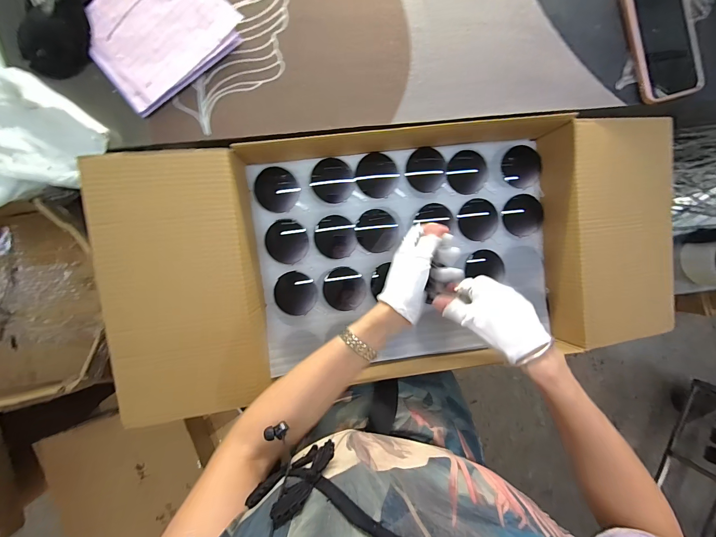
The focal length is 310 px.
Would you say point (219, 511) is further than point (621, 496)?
No

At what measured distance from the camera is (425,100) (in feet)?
1.320

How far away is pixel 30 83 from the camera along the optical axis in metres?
0.358

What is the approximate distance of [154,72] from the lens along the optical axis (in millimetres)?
364

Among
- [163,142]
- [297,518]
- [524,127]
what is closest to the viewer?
[297,518]

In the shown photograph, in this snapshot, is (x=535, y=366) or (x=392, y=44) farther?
(x=392, y=44)

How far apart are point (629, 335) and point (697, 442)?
5.109ft

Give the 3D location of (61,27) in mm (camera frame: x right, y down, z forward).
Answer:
(-341, -277, 359)

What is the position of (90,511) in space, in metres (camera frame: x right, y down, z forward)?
(-0.569, 0.518, 0.665)

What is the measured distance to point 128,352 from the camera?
36.3cm

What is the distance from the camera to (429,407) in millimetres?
415

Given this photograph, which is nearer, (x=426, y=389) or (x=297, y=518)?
(x=297, y=518)

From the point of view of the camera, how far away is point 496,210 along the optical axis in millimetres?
480

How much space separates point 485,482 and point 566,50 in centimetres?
50.4

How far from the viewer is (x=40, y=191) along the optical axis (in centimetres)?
37.6

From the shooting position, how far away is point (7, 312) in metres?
0.487

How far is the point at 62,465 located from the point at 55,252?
53.8 centimetres

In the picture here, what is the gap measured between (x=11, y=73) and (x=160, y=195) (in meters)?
0.214

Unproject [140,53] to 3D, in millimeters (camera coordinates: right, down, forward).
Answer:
(-255, -253, 366)

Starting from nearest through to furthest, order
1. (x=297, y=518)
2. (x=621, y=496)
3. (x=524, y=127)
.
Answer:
(x=297, y=518)
(x=621, y=496)
(x=524, y=127)

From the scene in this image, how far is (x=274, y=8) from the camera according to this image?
1.245ft

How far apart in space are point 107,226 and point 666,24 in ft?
2.442

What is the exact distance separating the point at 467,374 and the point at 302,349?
1059 mm
